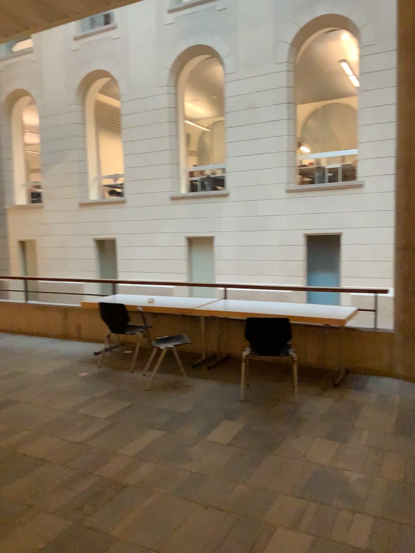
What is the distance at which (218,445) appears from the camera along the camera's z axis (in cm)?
344

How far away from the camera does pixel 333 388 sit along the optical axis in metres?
4.59

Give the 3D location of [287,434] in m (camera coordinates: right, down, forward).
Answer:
(0.62, 1.25, 3.59)

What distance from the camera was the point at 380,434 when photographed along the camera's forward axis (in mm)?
3574

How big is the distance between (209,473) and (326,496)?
76cm

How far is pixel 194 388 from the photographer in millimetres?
4719

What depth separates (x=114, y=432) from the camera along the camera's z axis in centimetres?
369

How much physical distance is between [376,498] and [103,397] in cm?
269

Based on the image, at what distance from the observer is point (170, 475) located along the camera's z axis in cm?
302

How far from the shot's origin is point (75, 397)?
4492 mm

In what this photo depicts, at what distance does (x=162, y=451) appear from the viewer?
11.0 ft

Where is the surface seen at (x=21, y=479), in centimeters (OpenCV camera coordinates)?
(-122, 134, 300)

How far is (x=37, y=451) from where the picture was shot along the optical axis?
3381 millimetres

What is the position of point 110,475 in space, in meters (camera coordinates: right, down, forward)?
(-0.65, 1.32, 3.03)
